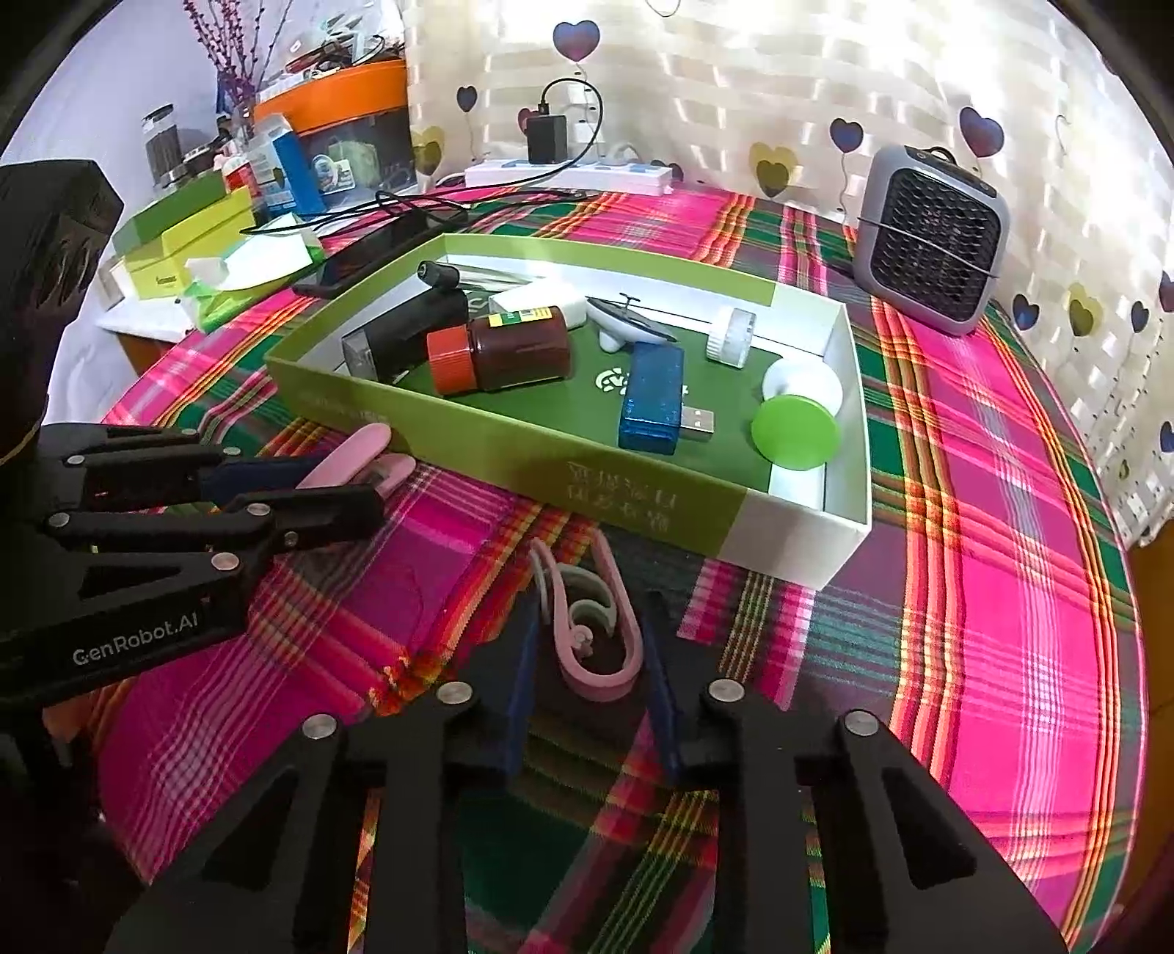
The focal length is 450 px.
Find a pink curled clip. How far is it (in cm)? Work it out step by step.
Pixel: (572, 637)
Endpoints: (552, 627), (630, 603)
Span in pixels = sqrt((630 - 552)^2 + (627 - 603)^2) = 82 px
True span: about 2.0 cm
Distance = focal length * true span / span in pixels = 450 * 2.0 / 82 = 11.0 cm
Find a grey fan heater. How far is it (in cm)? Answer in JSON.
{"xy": [931, 243], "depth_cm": 20.9}
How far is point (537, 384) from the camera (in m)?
0.189
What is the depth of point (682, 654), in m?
0.087
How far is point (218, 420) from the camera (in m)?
0.187
